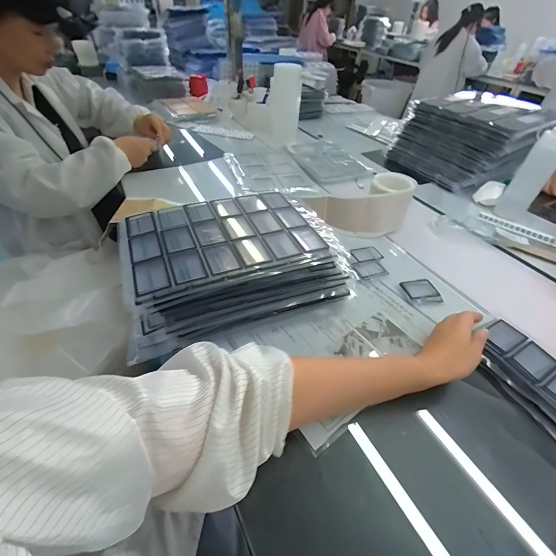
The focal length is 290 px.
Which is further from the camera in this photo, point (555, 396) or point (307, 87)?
point (307, 87)

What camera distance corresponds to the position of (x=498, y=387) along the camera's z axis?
40.8cm

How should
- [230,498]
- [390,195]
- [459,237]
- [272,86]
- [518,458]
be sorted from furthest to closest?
[272,86], [459,237], [390,195], [518,458], [230,498]

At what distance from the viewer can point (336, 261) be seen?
443 mm

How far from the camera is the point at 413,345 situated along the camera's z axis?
45.3 cm

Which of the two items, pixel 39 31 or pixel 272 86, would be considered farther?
pixel 272 86

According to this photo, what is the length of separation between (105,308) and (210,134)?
0.791 meters

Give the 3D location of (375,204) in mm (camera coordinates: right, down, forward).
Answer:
(207, -157, 609)

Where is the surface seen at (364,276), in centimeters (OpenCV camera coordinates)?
(16.7, -0.3, 55.6)

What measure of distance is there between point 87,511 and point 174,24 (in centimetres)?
234.6

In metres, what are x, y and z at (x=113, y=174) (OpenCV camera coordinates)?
(-0.432, -0.271, 0.753)

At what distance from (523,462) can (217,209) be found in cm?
54.7

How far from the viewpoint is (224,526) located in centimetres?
40.4

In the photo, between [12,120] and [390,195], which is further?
[12,120]

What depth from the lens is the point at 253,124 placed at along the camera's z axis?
119.0 cm

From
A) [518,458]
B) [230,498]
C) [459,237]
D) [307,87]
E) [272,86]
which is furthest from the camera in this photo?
[307,87]

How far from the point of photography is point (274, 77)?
38.02 inches

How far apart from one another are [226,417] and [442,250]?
0.659 metres

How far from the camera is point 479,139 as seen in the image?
0.774 m

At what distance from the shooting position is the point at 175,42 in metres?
1.914

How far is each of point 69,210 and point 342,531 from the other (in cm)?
89.5

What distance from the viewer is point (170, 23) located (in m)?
1.692

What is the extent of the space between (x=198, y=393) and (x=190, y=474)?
6.4 cm
